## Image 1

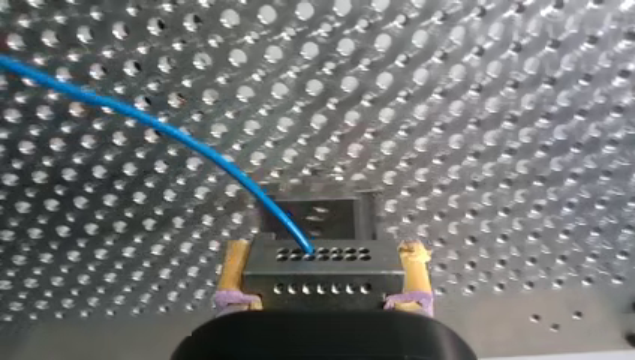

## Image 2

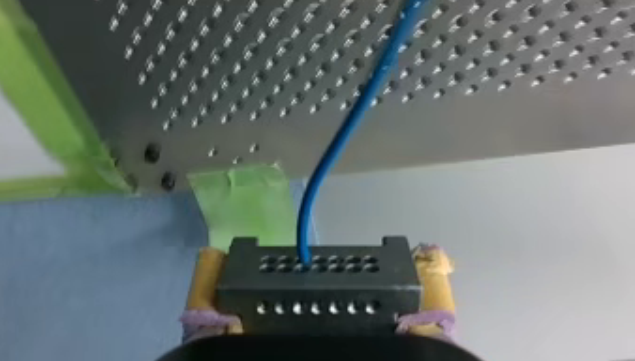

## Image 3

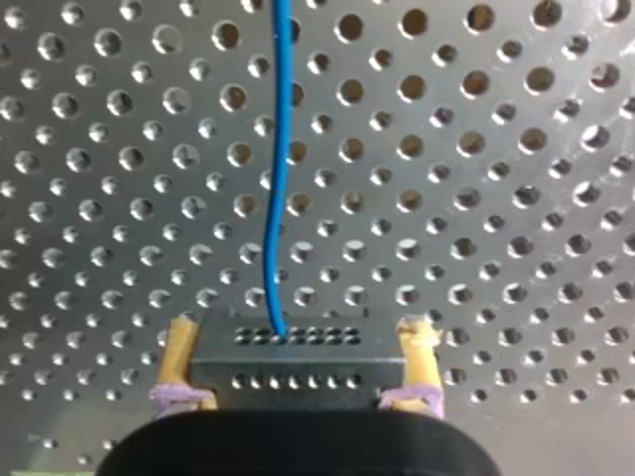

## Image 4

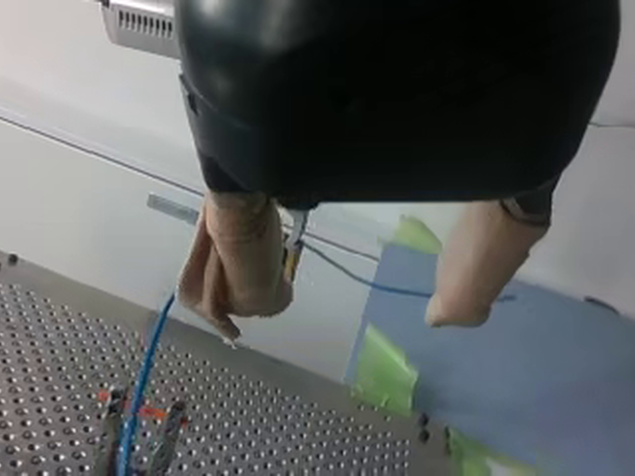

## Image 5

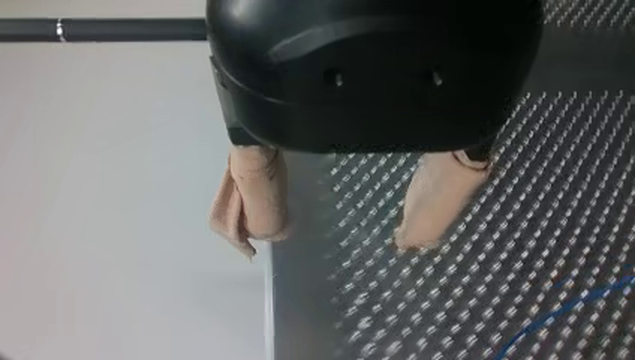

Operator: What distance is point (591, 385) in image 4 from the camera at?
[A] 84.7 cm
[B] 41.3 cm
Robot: [A]
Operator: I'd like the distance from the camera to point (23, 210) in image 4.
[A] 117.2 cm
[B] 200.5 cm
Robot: [A]
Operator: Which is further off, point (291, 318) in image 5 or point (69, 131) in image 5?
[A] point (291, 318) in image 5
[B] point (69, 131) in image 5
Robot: [B]
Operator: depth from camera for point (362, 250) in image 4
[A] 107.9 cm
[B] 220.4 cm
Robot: [A]
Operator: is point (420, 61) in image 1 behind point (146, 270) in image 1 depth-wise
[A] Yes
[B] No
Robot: [B]
